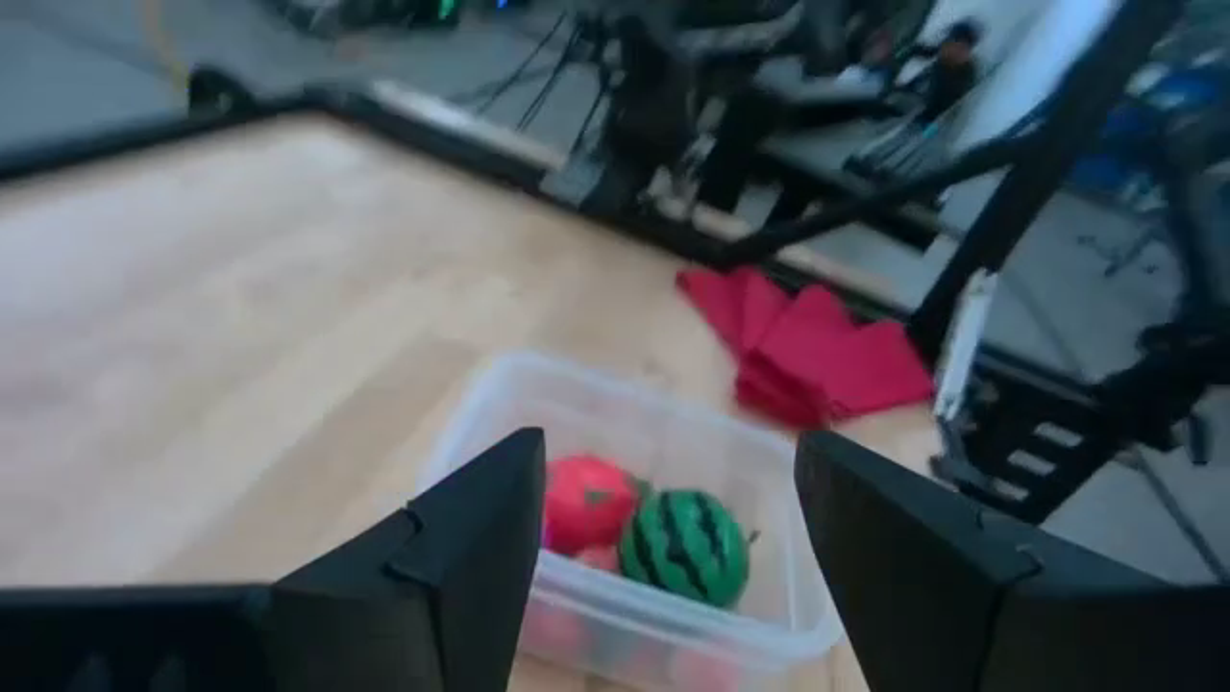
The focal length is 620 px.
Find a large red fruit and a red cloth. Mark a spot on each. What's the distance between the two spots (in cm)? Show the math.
Large red fruit: at (590, 487), depth ≈ 29.9 cm
Red cloth: at (813, 393), depth ≈ 45.8 cm
Difference in the image plane ≈ 16.1 cm
Depth difference = 45.8 − 29.9 = 15.9 cm
Distance = √(difference in the image plane² + depth difference²) = √(16.1² + 15.9²) = 22.6 cm
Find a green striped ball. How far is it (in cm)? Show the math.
Location: (681, 541)
Edge pixels: (628, 522), (748, 562)
Span in the image = √((748 − 628)² + (562 − 522)²) = 126 px
Actual span ≈ 5.5 cm
Distance = focal length × actual span / span in the image = 620 × 5.5 / 126 = 27.1 cm
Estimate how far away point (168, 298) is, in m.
0.380
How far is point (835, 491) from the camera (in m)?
0.091
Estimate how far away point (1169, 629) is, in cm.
4.2
